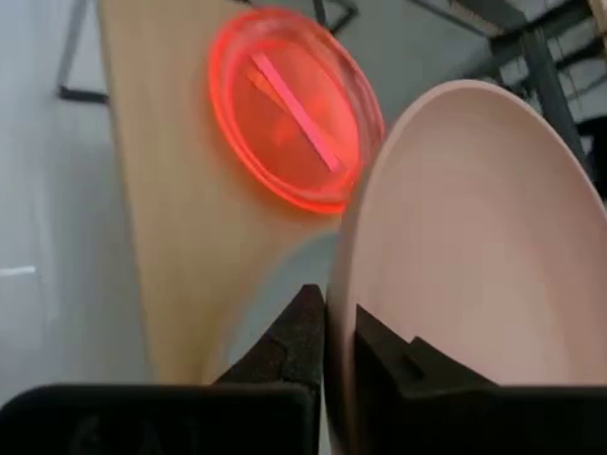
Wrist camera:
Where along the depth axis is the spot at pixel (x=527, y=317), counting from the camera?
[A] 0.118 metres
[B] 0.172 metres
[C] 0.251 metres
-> B
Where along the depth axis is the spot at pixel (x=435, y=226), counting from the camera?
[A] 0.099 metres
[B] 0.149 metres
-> B
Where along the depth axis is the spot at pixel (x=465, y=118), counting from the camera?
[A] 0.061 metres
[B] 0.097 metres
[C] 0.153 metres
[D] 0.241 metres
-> C
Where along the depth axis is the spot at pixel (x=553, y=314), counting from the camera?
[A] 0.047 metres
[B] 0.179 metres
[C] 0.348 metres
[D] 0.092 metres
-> B
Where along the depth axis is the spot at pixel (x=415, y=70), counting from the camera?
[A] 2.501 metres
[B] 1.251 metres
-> A
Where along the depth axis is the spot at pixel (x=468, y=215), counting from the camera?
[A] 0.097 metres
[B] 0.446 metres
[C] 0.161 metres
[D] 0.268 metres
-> C
